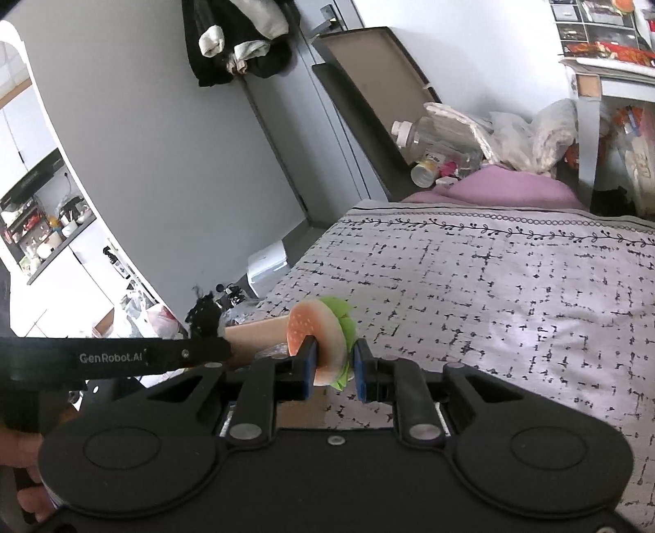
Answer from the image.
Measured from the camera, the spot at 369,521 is 0.034 metres away.
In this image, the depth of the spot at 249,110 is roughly 1.386 metres.
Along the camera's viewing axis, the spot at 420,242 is 0.490 metres out.
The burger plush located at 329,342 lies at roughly 0.137 metres from the camera.
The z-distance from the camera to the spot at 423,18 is 0.674 metres.
